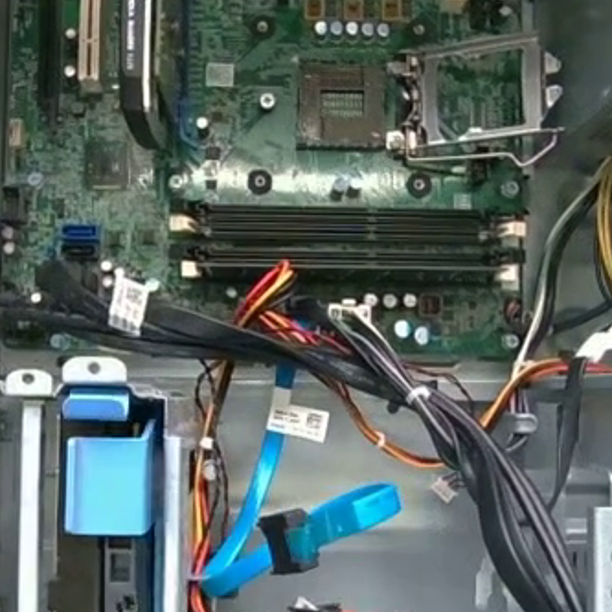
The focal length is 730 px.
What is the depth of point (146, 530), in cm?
20.0
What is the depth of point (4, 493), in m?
0.348
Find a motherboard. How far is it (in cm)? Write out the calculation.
Location: (245, 94)
Edge pixels: (8, 122), (522, 140)
Apparent size = sqrt((522 - 8)**2 + (140 - 122)**2) = 514 px
Real size ~ 23.7 cm
Depth = focal length * real size / apparent size = 730 * 23.7 / 514 = 33.7 cm
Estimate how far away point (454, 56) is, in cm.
34.3
